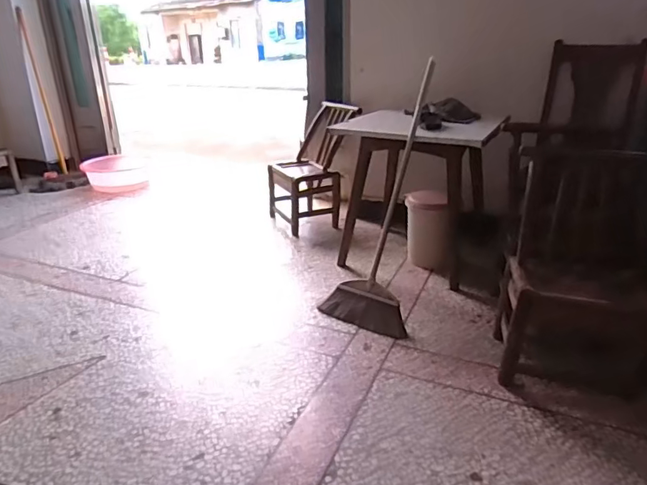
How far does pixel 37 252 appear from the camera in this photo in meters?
2.432

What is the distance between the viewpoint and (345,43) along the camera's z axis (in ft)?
9.111

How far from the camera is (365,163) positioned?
2.112 metres

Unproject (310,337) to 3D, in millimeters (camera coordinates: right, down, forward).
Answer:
(-45, 327, 1696)

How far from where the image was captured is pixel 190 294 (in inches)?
85.09

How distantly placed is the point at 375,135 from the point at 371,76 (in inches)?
31.90

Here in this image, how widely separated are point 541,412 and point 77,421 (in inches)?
49.30

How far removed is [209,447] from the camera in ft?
4.111

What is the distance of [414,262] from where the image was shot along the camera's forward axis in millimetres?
2260

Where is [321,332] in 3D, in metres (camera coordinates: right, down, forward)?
(-0.007, 0.314, 1.733)

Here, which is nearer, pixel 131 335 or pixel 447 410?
pixel 447 410

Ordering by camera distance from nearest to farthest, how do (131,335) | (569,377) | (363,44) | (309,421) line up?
(309,421) → (569,377) → (131,335) → (363,44)

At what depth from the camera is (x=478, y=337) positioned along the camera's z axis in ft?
5.567

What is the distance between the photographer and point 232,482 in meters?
1.149

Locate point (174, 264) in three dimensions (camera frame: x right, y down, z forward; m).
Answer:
(-0.759, 0.110, 2.516)

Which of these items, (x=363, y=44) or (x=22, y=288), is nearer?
(x=22, y=288)

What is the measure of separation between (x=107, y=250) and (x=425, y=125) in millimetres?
1673

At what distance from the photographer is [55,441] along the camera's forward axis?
4.185ft

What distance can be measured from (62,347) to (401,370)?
3.709ft

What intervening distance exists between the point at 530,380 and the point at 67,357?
4.781 ft

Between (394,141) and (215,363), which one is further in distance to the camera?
(394,141)

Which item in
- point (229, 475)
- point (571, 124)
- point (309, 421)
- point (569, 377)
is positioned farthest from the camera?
point (571, 124)

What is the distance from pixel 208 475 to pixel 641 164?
4.729 feet
